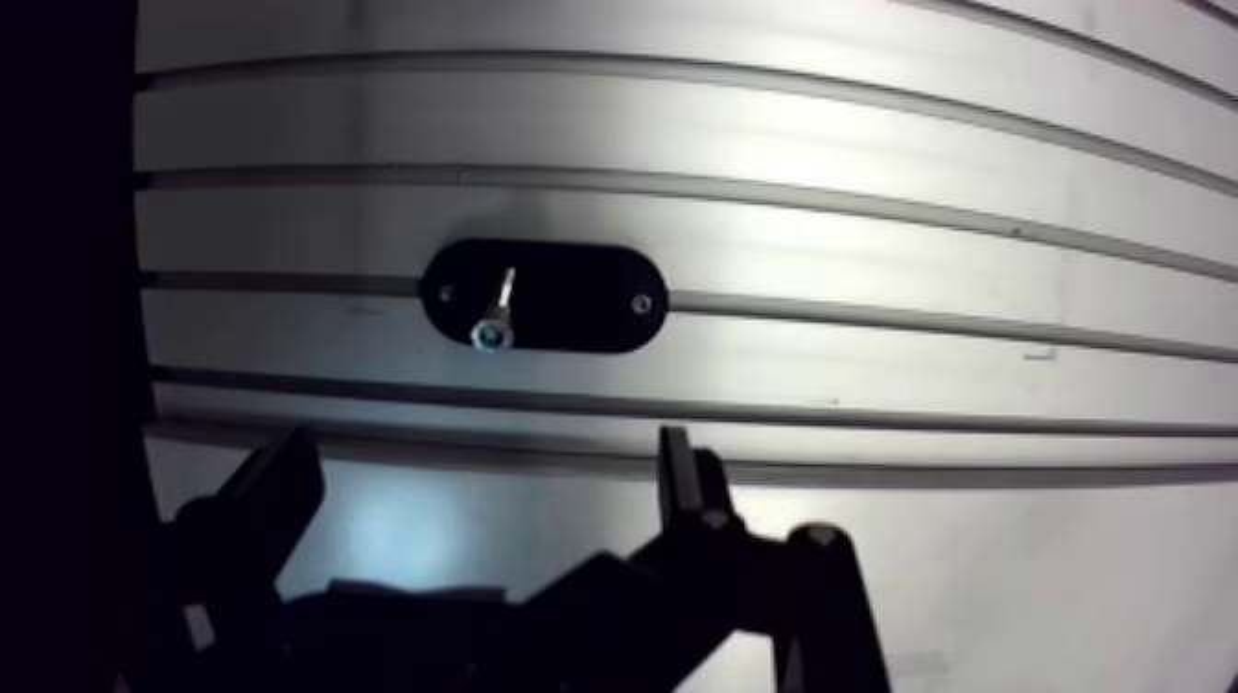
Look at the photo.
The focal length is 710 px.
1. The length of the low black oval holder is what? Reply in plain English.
A ruler laid along the low black oval holder would read about 10.5 cm.
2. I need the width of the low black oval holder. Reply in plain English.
A grasp on the low black oval holder requires a jaw opening of about 4.5 cm.
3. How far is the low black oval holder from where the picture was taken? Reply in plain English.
Looking through the camera, the low black oval holder is about 29.1 cm away.
